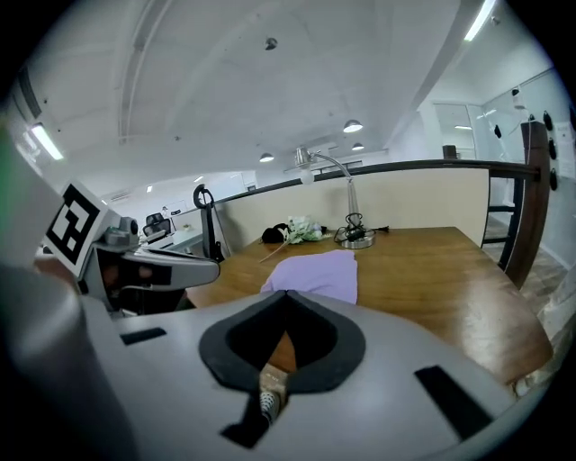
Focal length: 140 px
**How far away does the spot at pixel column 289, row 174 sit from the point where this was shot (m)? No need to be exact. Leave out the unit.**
6.34

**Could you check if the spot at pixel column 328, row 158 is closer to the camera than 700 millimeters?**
Yes.

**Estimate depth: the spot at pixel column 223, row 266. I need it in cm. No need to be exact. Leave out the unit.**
53

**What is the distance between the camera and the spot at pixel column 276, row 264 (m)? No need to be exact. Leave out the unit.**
0.48

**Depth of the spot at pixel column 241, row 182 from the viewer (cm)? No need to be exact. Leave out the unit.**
567

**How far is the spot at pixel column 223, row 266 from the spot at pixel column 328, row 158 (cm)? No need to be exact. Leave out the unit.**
59

